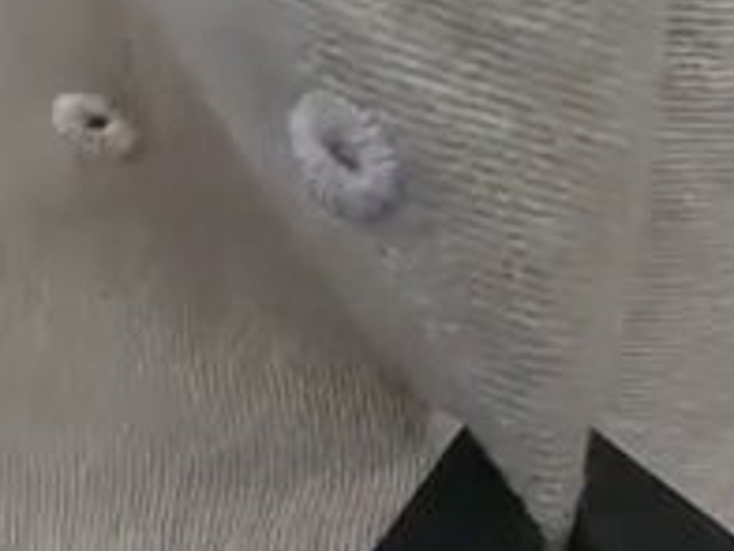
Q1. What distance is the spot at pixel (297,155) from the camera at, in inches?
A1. 3.7

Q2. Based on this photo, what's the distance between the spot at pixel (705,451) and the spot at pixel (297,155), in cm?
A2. 5.2

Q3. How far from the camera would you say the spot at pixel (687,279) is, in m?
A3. 0.110

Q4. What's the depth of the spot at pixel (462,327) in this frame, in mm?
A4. 91

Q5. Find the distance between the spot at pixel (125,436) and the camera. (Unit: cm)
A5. 13.4

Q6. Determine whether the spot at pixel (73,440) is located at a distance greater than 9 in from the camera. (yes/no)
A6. No.

